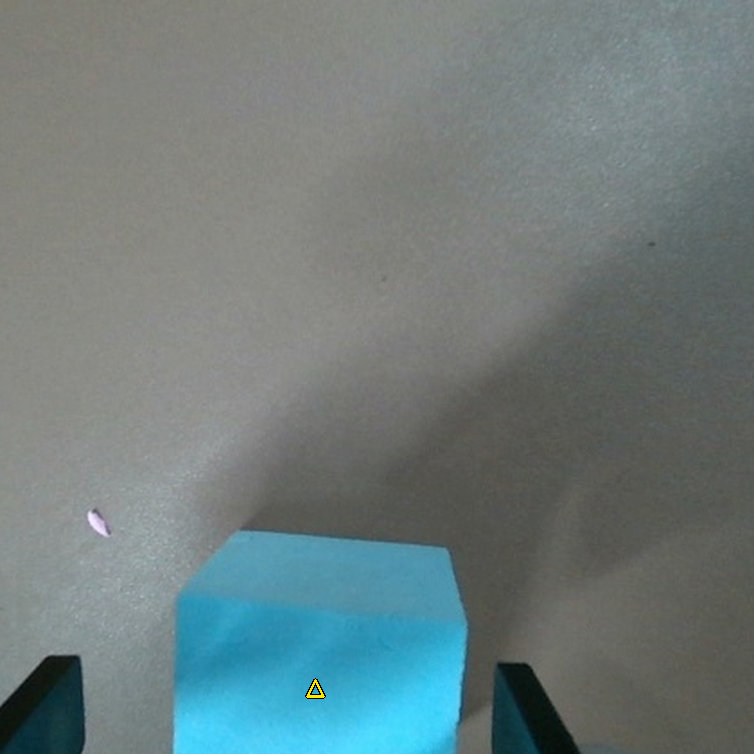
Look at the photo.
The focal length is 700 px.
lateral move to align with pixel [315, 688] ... 0.007 meters to the right
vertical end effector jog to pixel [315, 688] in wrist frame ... 0.011 meters up
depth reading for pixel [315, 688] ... 0.145 meters
